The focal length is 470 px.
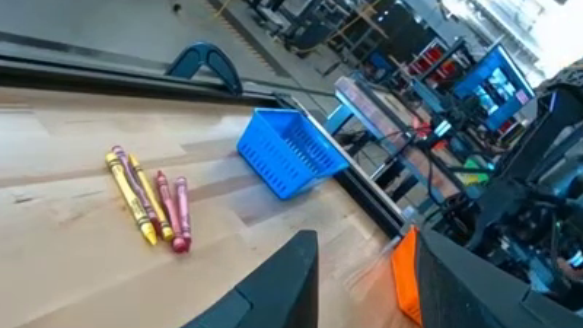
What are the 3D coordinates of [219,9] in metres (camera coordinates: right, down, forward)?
(-0.720, -1.572, 4.905)

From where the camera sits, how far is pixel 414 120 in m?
2.050

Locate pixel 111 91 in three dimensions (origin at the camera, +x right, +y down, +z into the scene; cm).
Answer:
(-17.4, -7.1, 47.6)

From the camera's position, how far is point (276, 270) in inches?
3.18

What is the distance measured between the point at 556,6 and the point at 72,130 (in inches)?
175.11

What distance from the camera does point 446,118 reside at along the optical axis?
208.9 cm

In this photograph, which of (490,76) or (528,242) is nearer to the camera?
(528,242)

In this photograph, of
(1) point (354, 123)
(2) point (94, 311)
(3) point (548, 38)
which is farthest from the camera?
(3) point (548, 38)

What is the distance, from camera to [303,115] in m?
0.679

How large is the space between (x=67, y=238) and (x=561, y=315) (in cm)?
30.7

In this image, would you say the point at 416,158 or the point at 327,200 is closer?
the point at 327,200

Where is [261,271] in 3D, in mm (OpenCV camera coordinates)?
(-5, 18, 81)

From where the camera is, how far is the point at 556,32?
3.931m

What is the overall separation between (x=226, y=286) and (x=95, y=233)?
109 millimetres

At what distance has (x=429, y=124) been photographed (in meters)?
2.058

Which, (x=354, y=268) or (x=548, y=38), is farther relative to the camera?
(x=548, y=38)

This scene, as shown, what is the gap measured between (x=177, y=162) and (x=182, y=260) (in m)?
0.129

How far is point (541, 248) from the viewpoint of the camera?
0.536 meters

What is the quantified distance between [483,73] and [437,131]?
1075 mm

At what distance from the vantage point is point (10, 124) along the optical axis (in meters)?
0.352

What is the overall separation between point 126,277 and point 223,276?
0.296 ft

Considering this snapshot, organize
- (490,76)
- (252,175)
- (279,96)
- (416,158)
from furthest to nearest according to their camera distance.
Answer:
(490,76) > (416,158) > (279,96) > (252,175)

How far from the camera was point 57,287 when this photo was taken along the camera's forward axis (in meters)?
0.278
